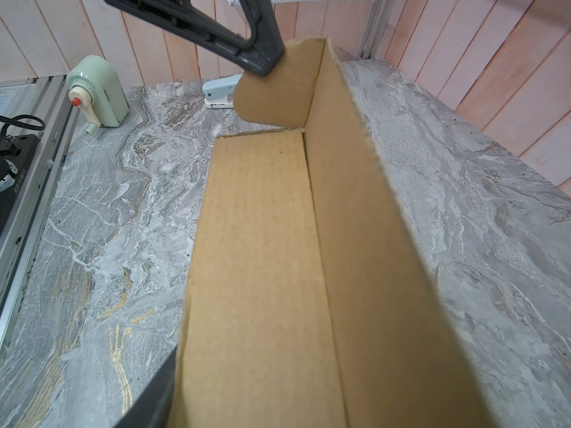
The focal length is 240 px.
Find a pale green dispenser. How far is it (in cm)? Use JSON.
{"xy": [97, 94], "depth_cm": 37.6}
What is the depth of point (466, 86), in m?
0.47
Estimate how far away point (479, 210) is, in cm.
32.4
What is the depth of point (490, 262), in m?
0.28
